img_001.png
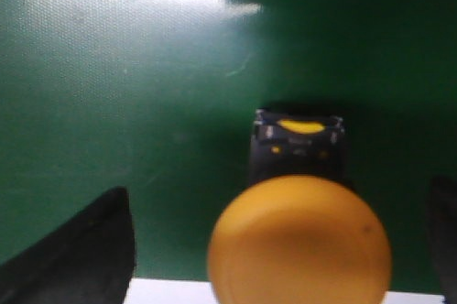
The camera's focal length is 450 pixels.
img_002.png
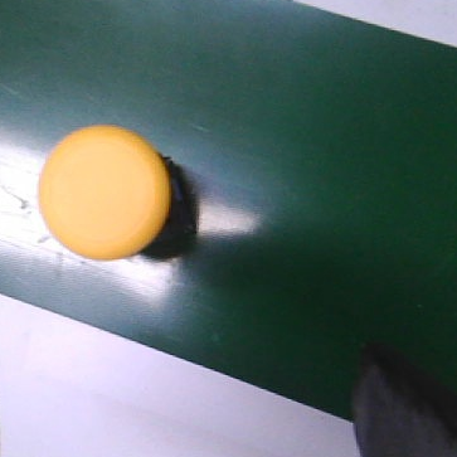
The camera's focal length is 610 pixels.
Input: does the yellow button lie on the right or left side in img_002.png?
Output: Left
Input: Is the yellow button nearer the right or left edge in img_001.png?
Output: Right
